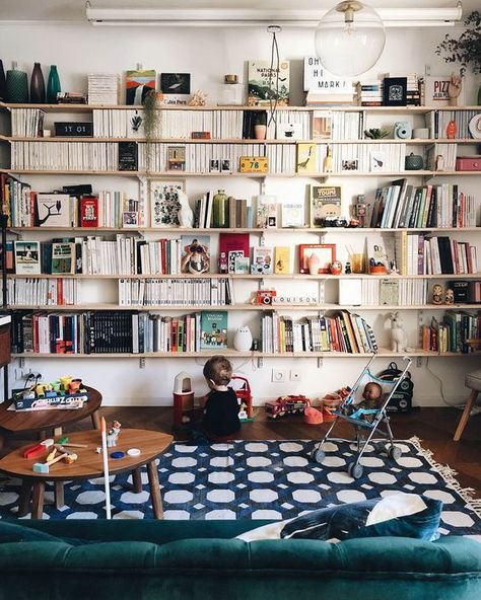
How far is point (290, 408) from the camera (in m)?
4.445
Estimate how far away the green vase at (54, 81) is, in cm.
435.9
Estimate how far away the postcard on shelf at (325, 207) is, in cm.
450.4
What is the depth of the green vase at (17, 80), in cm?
431.6
